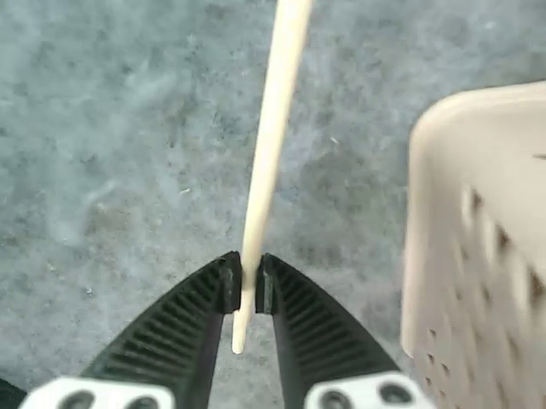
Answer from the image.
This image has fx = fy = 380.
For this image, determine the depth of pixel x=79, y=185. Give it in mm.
158 mm or so.
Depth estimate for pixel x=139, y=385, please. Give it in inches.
Roughly 3.0 in from the viewpoint.
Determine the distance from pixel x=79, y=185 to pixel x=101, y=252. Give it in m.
It's about 0.035 m.
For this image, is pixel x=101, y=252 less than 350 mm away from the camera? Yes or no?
yes
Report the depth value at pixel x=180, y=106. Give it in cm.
I'd estimate 13.9 cm.
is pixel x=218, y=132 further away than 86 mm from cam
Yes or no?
yes
